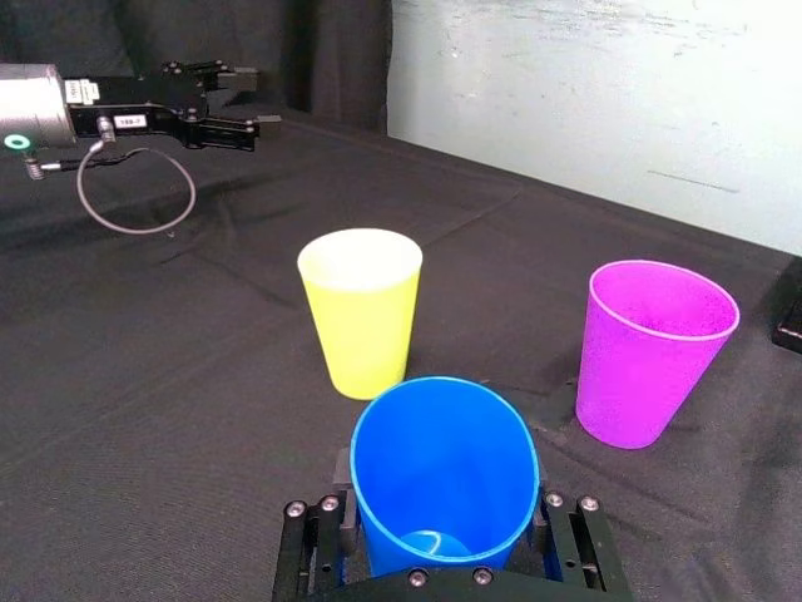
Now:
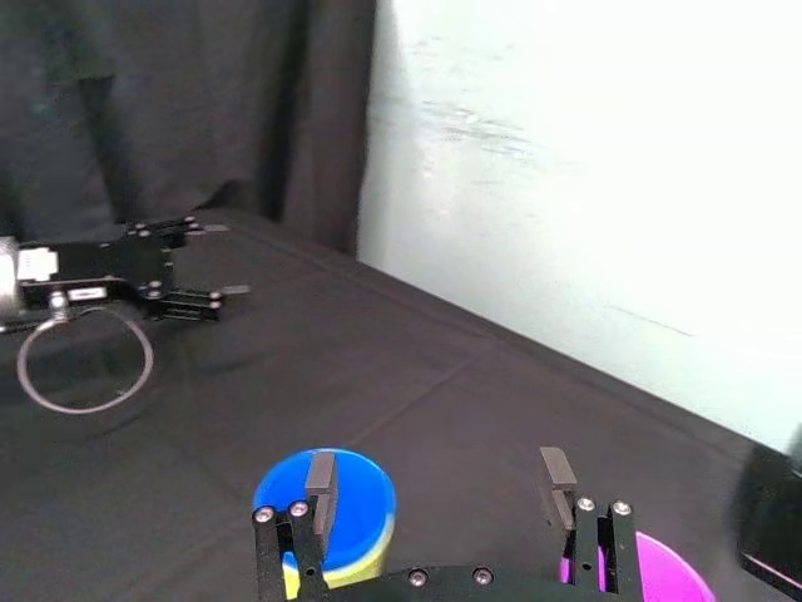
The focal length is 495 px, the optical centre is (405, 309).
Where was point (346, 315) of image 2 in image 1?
[377, 175]
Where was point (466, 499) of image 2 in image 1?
[499, 300]
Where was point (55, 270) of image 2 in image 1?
[99, 97]
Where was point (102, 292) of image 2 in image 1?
[143, 121]
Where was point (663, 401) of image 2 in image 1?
[700, 228]
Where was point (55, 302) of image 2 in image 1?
[103, 126]
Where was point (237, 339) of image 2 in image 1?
[273, 196]
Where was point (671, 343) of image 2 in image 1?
[712, 201]
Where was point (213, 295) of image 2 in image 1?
[248, 122]
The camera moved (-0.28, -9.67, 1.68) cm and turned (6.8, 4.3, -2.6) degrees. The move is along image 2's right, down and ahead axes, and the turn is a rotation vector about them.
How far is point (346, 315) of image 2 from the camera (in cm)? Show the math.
Match in image 1: (377, 175)
Lens distortion: small
Without the rotation = (377, 175) rotated by (-6.8, -4.3, 2.6) degrees = (345, 234)
Disparity in y = 234 - 315 = -81 px
Pixels from centre = 234 - 309 = -75 px
Depth = (focal length * move down - pixels from centre * move ahead) / disparity = (495 * (-9.67) - (-75) * 1.68) / (-81) = (-4786.65 - (-126)) / (-81) = -4660.65 / (-81) = 57.5 cm
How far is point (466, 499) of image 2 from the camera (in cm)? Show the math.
Match in image 1: (499, 300)
Lens distortion: small
Without the rotation = (499, 300) rotated by (-6.8, -4.3, 2.6) degrees = (460, 362)
Disparity in y = 362 - 499 = -137 px
Pixels from centre = 362 - 309 = 53 px
Depth = (focal length * move down - pixels from centre * move ahead) / disparity = (495 * (-9.67) - 53 * 1.68) / (-137) = (-4786.65 - 89.04) / (-137) = -4875.69 / (-137) = 35.6 cm
